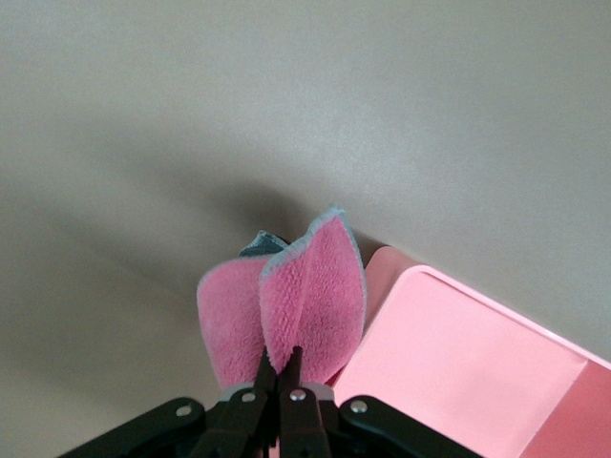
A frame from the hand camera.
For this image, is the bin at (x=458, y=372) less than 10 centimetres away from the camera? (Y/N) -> N.
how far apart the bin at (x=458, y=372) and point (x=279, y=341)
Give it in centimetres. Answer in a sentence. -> The vector from the bin at (x=458, y=372) to point (x=279, y=341) has a length of 25.7 centimetres.
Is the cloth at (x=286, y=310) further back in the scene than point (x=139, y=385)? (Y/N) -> N.
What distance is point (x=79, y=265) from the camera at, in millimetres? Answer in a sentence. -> The camera sees point (x=79, y=265) at a depth of 315 millimetres.
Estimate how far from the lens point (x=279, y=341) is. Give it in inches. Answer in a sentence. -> Point (x=279, y=341) appears at a camera distance of 5.6 inches.
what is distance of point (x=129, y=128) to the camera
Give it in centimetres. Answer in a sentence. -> The estimated depth of point (x=129, y=128) from the camera is 29.5 centimetres.
